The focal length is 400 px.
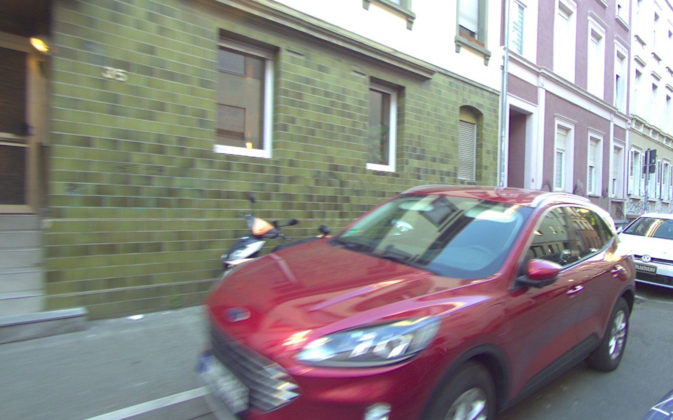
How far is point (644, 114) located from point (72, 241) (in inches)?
818

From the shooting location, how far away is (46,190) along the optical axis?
4.28 metres

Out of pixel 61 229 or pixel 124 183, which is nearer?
pixel 61 229

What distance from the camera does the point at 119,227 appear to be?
179 inches

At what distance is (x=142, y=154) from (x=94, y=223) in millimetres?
902

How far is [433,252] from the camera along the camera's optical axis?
408 centimetres

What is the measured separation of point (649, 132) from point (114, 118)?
21.2 m

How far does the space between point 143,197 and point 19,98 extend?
1.99 metres

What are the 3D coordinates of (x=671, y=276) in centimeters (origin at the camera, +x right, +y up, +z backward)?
(616, -118, -723)

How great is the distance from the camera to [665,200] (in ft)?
65.0

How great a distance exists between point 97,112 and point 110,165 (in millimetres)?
560

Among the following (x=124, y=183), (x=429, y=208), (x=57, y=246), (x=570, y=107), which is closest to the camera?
(x=429, y=208)

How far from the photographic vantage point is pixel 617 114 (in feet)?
49.5

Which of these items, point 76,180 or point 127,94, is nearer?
point 76,180

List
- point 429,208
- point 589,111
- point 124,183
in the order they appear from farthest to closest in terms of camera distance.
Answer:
point 589,111, point 124,183, point 429,208

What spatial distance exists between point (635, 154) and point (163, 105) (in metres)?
18.5

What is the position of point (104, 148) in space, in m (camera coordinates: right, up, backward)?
(-2.55, 0.65, -4.44)

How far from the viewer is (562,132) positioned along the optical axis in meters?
12.3

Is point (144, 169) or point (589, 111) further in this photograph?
point (589, 111)

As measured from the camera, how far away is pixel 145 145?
4.71m

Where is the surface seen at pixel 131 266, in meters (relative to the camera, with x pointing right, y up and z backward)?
(-2.35, -0.63, -4.65)

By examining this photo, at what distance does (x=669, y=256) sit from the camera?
714cm

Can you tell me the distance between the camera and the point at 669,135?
20124 millimetres
